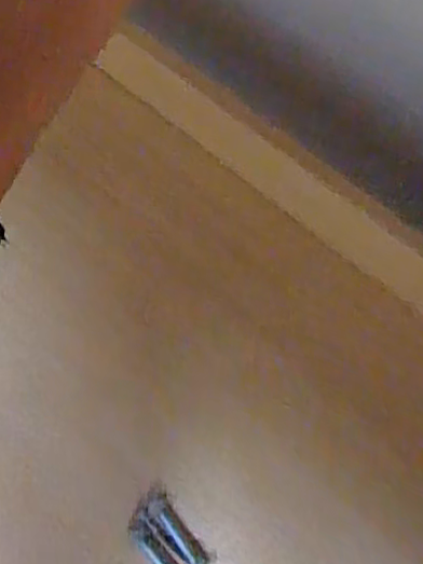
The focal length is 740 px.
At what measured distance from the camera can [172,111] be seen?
59.4 cm

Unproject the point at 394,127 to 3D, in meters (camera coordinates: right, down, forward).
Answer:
(0.149, -0.127, 0.620)

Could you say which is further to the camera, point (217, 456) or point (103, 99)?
point (103, 99)

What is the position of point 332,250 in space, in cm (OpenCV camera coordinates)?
(8.8, -2.5, 57.0)

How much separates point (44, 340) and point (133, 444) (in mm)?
89

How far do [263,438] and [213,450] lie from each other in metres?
0.035

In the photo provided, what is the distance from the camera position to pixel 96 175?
0.569m

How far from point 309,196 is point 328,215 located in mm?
20

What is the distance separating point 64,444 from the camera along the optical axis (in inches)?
19.63

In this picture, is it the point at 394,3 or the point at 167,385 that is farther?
the point at 394,3

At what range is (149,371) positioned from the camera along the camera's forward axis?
0.518m

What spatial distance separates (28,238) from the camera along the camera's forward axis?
0.538 m

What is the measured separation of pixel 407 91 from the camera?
0.616 meters

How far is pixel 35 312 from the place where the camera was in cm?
51.6

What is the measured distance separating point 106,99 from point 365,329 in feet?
0.863

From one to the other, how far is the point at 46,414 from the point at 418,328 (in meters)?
0.263

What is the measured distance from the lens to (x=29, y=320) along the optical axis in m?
0.514

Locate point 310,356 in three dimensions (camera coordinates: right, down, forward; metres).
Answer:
(0.066, 0.048, 0.542)

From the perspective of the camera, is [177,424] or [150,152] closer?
[177,424]

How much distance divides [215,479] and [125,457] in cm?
5.8

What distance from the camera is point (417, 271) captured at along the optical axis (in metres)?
0.568
